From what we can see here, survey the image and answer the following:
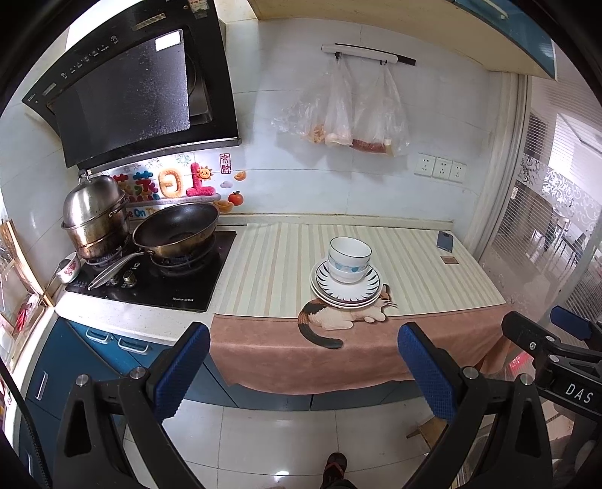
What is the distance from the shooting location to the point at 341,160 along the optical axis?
0.763 metres

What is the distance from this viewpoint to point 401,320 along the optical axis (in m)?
0.539

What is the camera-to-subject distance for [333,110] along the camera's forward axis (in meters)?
0.587

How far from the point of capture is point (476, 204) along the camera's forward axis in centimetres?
77.4

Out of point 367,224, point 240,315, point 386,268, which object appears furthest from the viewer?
point 367,224

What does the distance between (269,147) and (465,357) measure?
98.4 centimetres

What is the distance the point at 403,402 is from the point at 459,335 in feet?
2.448

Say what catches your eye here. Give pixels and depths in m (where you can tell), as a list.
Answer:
- black wok (177, 230): 0.706 m
- gas hob (158, 275): 0.637 m
- steel steamer pot (94, 214)
- phone (446, 241): 0.843 m
- striped counter cloth (271, 263): 0.709 m

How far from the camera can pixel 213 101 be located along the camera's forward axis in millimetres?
518

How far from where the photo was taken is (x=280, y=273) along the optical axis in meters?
0.675

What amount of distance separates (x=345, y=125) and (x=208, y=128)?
0.419 metres

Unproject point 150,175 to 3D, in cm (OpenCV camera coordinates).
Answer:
(-62.3, -32.6, 75.2)

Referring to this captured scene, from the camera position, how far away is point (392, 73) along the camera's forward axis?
0.548m

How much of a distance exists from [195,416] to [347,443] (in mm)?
764

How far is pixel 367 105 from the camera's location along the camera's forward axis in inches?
23.07

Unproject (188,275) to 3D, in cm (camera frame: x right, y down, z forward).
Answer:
(-35.0, 6.0, 64.3)

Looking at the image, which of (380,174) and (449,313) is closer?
(449,313)
